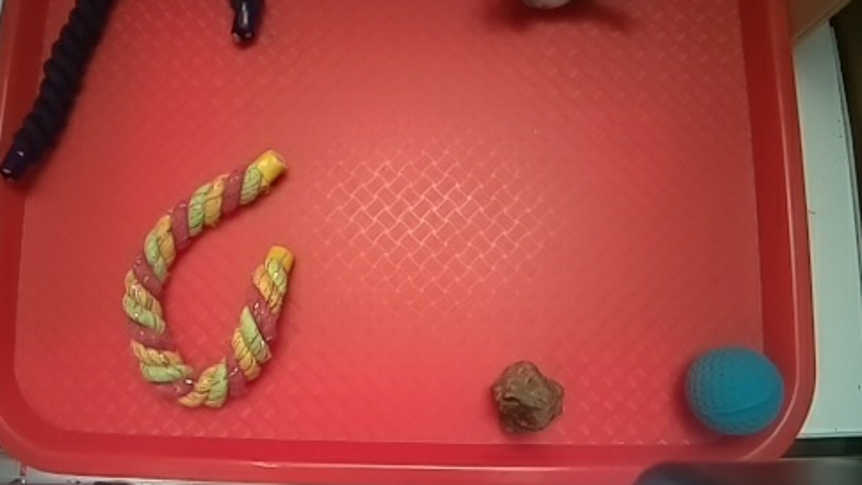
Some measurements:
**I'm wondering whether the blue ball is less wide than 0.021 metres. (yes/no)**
no

